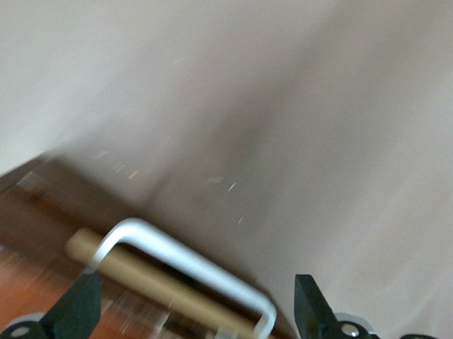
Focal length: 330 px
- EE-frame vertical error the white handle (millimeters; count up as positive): 1
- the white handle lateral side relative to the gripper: left
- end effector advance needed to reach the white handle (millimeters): 80
